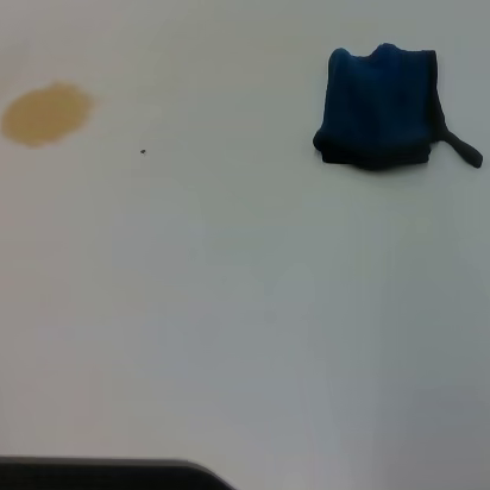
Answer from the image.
Does the tan tea stain span less than 30 millimetres in width?
A: No
B: Yes
A
Please say whether the tan tea stain appears left or right of the blue rag in the photo.
A: left
B: right
A
